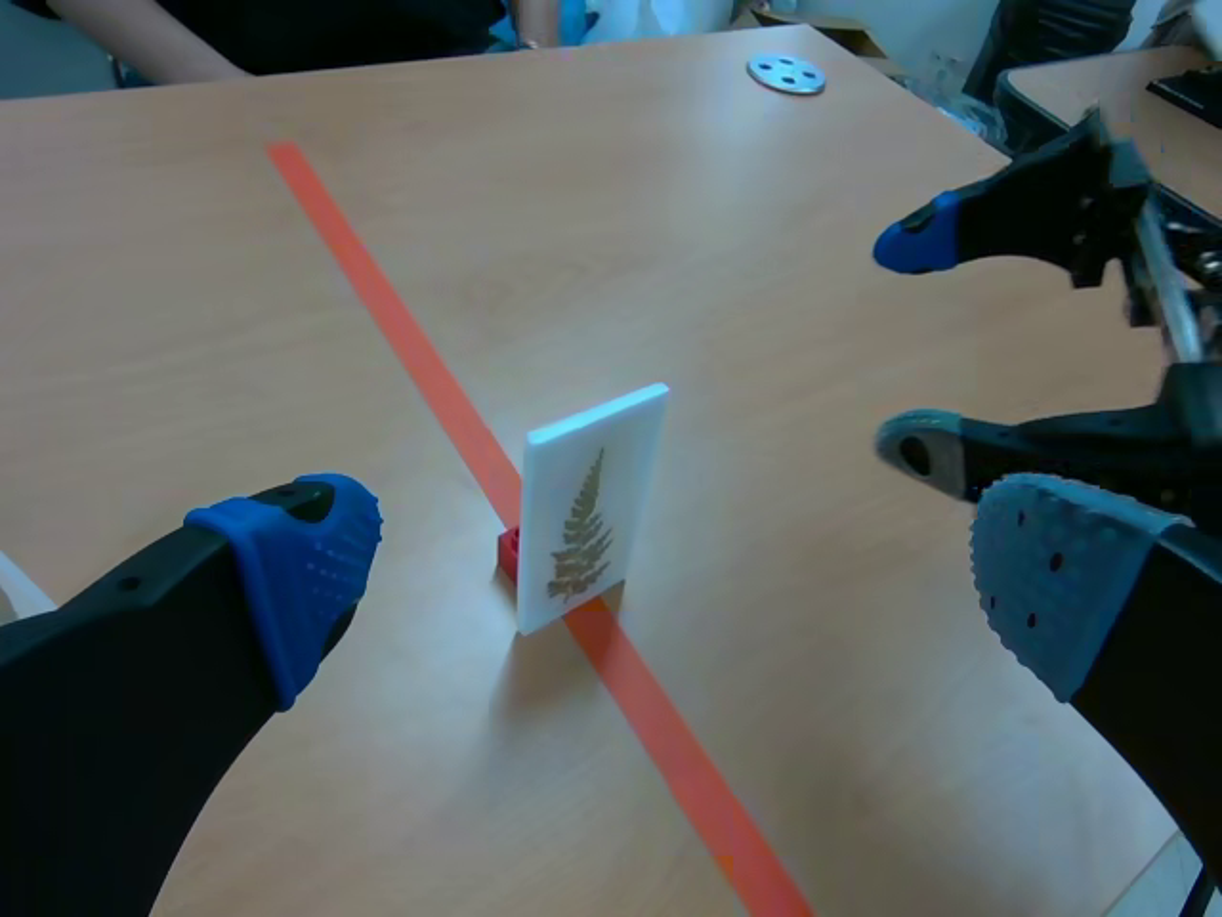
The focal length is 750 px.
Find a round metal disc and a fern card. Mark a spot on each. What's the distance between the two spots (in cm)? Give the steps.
Round metal disc: at (791, 75), depth: about 64.2 cm
Fern card: at (587, 467), depth: about 24.6 cm
Difference across the image: about 37.6 cm
Depth difference = 64.2 - 24.6 = 39.6 cm
Straight-line distance = sqrt(difference across the image^2 + depth difference^2) = sqrt(37.6^2 + 39.6^2) = 54.6 cm
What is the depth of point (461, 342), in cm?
39.3
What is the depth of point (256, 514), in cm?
8.8
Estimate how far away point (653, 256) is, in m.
0.461
